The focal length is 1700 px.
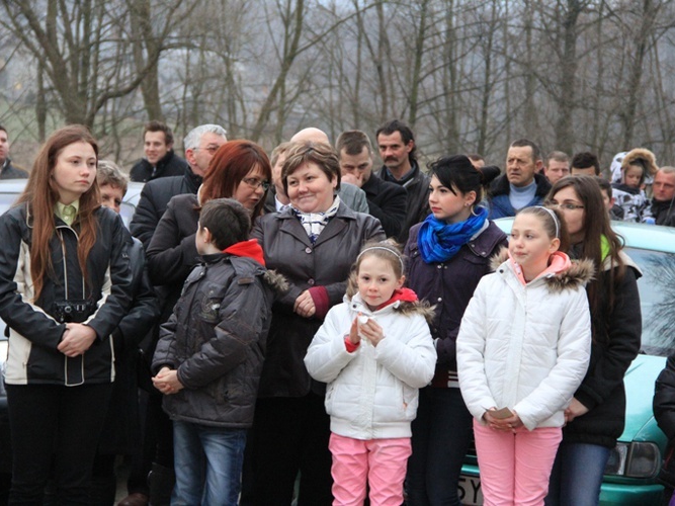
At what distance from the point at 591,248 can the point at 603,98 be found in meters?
20.3

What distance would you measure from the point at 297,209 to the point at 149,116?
2104 centimetres

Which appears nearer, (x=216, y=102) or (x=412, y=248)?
(x=412, y=248)

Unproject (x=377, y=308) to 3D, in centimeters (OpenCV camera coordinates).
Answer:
(19, 27, 816)

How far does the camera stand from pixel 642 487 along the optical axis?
8.41 meters

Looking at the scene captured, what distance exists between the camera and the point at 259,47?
32.7m

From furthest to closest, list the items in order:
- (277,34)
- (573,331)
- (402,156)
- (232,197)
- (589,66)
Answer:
(277,34)
(589,66)
(402,156)
(232,197)
(573,331)

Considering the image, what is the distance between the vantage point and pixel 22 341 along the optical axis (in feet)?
26.5

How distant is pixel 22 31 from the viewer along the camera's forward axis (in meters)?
25.5

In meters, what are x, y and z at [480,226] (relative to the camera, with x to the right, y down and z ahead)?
(0.70, -0.13, 8.33)

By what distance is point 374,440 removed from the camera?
8.04 m

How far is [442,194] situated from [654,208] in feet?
33.6

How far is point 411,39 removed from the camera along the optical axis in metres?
31.1

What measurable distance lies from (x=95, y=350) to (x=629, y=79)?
20.3 m

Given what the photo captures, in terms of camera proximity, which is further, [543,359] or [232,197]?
[232,197]

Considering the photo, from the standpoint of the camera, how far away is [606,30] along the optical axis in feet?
91.2

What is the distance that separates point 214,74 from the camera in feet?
102

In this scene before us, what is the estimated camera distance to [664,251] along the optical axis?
10.7 m

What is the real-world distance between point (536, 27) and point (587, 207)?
70.2ft

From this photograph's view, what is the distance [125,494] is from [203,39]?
1753 centimetres

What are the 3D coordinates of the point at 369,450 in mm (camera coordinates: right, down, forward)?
(155, 949, 8138)

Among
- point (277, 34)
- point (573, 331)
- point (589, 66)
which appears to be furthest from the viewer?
point (277, 34)
